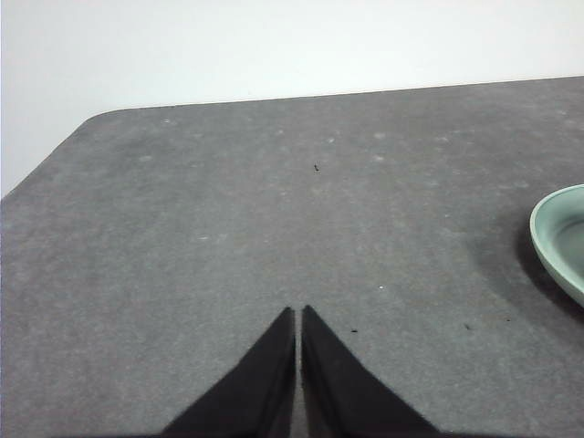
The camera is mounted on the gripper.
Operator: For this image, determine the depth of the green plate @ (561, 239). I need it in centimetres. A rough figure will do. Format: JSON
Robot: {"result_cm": 34}
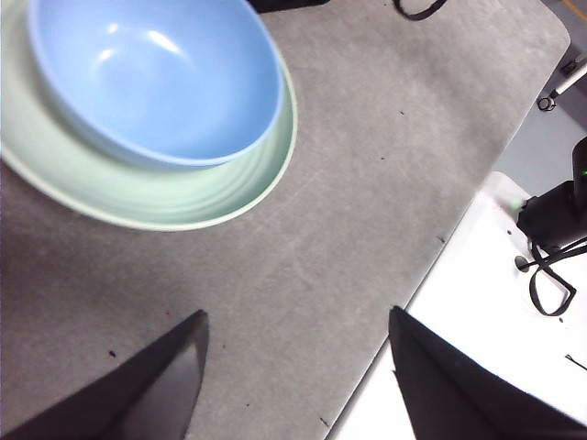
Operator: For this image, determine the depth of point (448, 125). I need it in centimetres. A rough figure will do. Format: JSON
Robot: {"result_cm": 51}
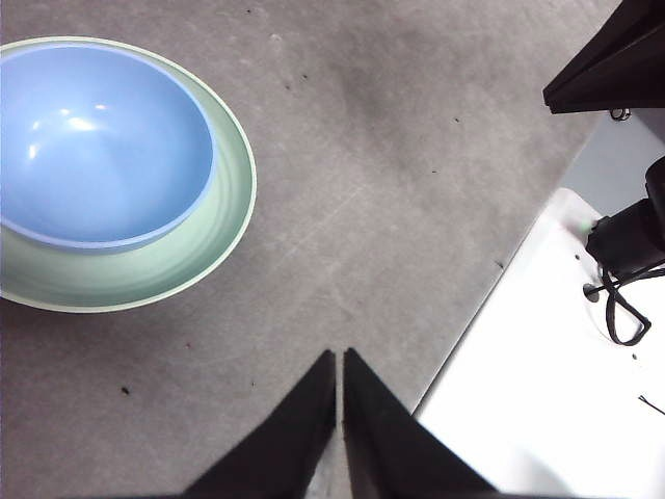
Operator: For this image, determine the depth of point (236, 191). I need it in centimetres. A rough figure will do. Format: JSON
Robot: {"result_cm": 31}
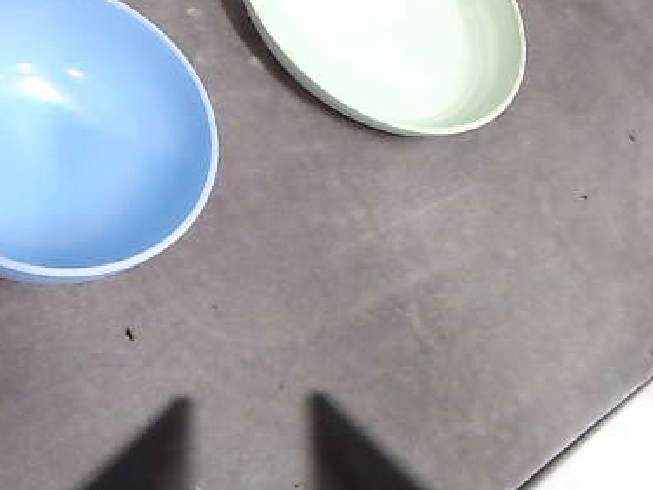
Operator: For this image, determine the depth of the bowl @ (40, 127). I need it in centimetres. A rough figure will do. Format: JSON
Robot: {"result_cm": 34}
